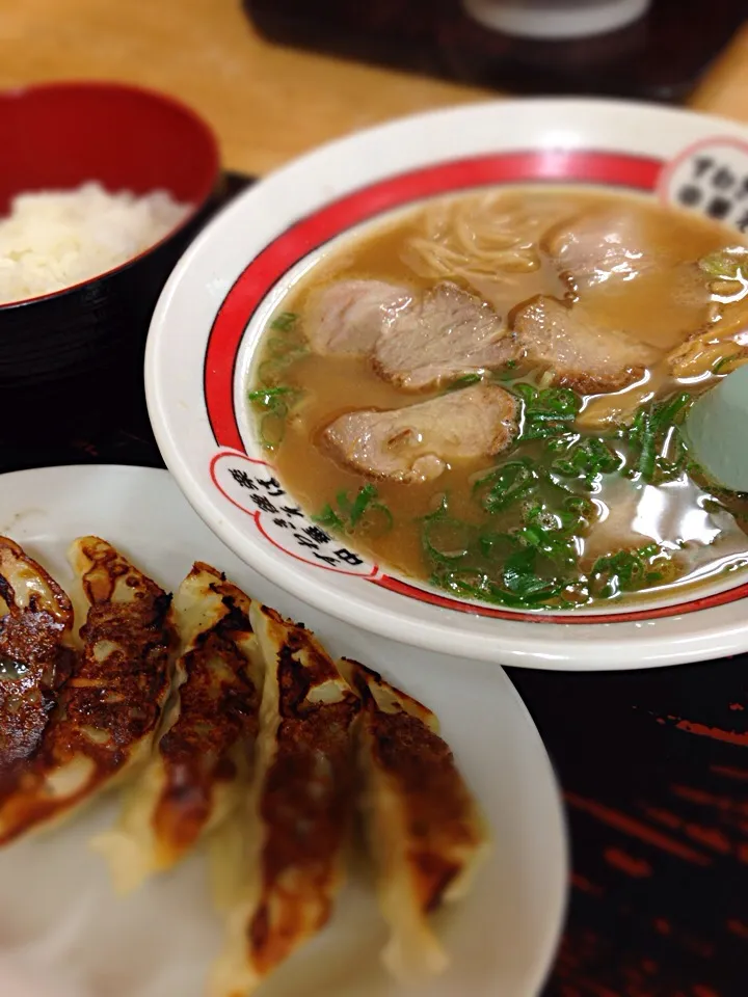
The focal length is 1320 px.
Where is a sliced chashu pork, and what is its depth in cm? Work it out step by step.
Pixel: (425, 434)
Endpoints: (331, 453), (516, 413)
Span in the image = sqrt((516 - 331)**2 + (453 - 413)**2) = 189 px
Physical span ~ 4.9 cm
Depth = focal length * physical span / span in the image = 1320 * 4.9 / 189 = 34.2 cm
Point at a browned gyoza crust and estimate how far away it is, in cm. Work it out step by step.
Pixel: (290, 790)
Endpoints: (271, 968), (312, 635)
Span in the image = sqrt((312 - 271)**2 + (968 - 635)**2) = 336 px
Physical span ~ 7.5 cm
Depth = focal length * physical span / span in the image = 1320 * 7.5 / 336 = 29.5 cm
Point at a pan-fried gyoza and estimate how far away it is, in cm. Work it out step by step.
Pixel: (193, 734)
Endpoints: (134, 887), (237, 588)
Span in the image = sqrt((237 - 134)**2 + (887 - 588)**2) = 316 px
Physical span ~ 7.3 cm
Depth = focal length * physical span / span in the image = 1320 * 7.3 / 316 = 30.5 cm
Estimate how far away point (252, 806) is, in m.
0.30
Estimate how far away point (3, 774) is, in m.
0.31
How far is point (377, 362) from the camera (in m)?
0.37
